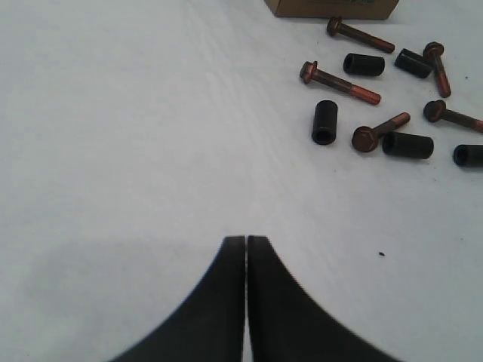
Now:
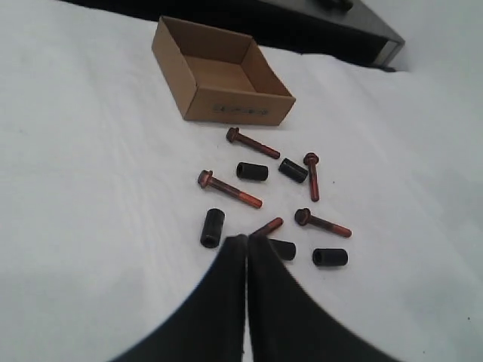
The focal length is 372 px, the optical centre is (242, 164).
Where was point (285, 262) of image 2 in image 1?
[419, 161]
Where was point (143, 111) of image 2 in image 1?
[229, 9]
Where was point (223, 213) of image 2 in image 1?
[336, 106]
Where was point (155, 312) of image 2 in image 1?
[270, 207]
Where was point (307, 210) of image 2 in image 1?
[441, 101]
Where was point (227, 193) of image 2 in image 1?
[336, 88]
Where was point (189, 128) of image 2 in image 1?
[281, 24]
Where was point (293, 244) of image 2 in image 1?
[430, 139]
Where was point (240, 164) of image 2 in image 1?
[349, 55]
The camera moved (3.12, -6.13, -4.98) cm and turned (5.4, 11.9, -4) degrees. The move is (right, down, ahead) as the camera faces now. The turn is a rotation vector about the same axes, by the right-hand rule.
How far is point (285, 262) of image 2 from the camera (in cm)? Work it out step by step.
Same point in image 1: (419, 161)
Lens distortion: small
Corrected for the turn = (419, 161) rotated by (-5.4, -11.9, 4) degrees = (331, 204)
Disparity in y = 204 - 262 = -58 px
Pixels from centre = 204 - 164 = 40 px
Depth = (focal length * move down - pixels from centre * move ahead) / disparity = (372 * (-6.13) - 40 * (-4.98)) / (-58) = (-2280.36 - (-199.2)) / (-58) = -2081.16 / (-58) = 35.9 cm
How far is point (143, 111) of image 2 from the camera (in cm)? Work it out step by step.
Same point in image 1: (229, 9)
Lens distortion: small
Corrected for the turn = (229, 9) rotated by (-5.4, -11.9, 4) degrees = (161, 42)
Disparity in y = 42 - 111 = -69 px
Pixels from centre = 42 - 164 = -122 px
Depth = (focal length * move down - pixels from centre * move ahead) / disparity = (372 * (-6.13) - (-122) * (-4.98)) / (-69) = (-2280.36 - 607.56) / (-69) = -2887.92 / (-69) = 41.9 cm
